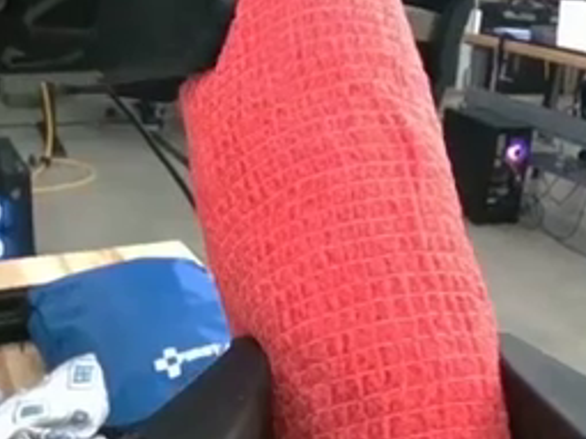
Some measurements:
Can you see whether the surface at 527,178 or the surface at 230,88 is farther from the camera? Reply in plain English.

The surface at 527,178 is further.

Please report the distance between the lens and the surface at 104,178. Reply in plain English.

Estimated at 381 cm.

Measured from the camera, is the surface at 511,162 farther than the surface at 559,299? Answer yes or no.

yes

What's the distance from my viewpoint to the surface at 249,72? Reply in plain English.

Maybe 11 cm.

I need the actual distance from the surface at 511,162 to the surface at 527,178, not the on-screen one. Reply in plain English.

Approximately 15 cm.

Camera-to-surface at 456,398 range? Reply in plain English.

Its depth is about 9 cm.

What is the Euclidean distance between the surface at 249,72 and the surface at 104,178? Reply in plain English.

It's about 382 cm.

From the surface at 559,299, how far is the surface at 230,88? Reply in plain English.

Close to 283 cm.

